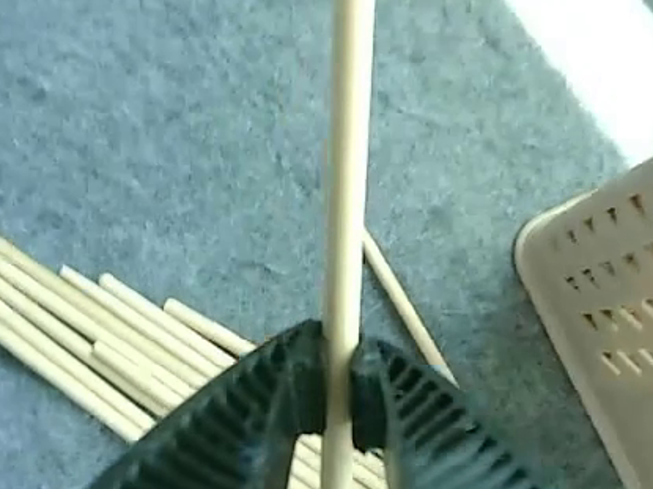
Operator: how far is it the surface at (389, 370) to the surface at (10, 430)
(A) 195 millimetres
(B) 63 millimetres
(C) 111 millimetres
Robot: (A) 195 millimetres
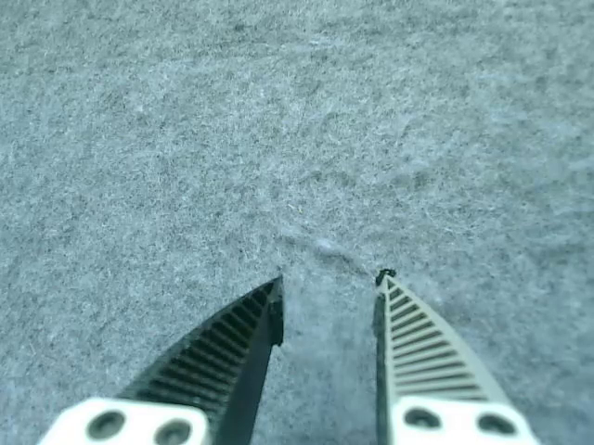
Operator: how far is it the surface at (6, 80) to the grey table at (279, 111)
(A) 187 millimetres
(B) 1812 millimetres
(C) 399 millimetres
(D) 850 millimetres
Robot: (A) 187 millimetres
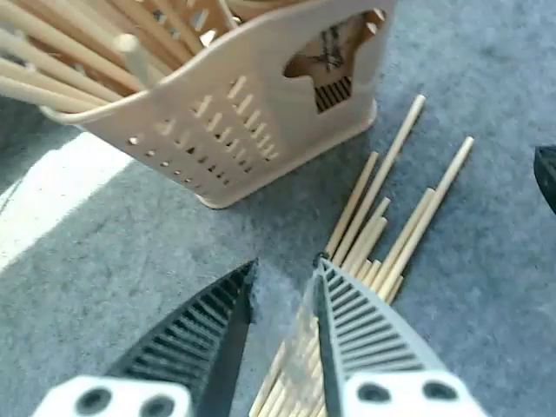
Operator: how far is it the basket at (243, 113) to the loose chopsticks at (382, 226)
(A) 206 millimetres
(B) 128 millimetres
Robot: (B) 128 millimetres
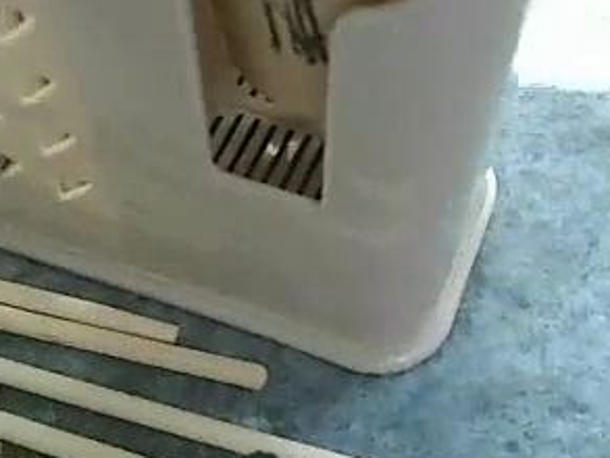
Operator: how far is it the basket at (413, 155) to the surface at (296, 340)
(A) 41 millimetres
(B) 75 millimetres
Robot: (B) 75 millimetres
